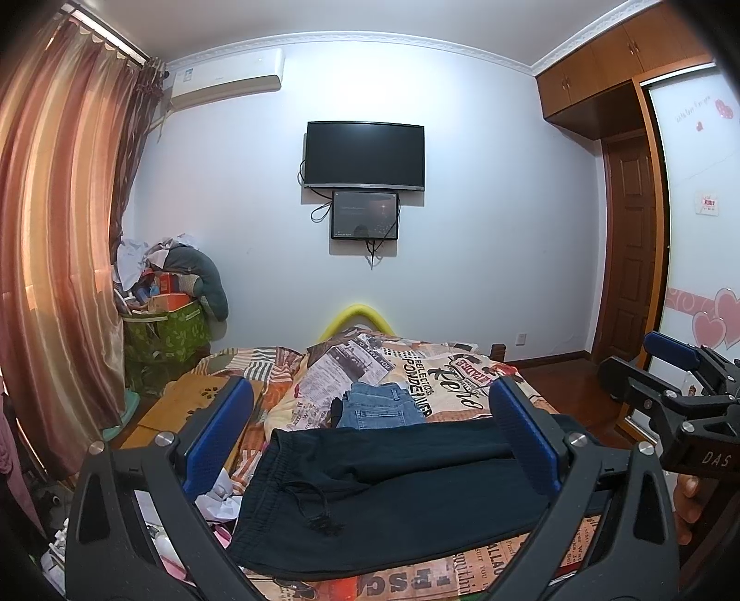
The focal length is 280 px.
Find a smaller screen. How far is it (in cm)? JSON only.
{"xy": [364, 215], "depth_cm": 153.8}
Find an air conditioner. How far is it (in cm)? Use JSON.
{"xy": [227, 79], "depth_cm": 114.9}
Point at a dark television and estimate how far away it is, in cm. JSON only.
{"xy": [364, 155], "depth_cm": 144.8}
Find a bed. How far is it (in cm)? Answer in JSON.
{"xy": [463, 370], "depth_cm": 84.8}
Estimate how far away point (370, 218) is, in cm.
154.3
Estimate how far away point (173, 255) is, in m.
1.331
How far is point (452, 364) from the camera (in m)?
0.887
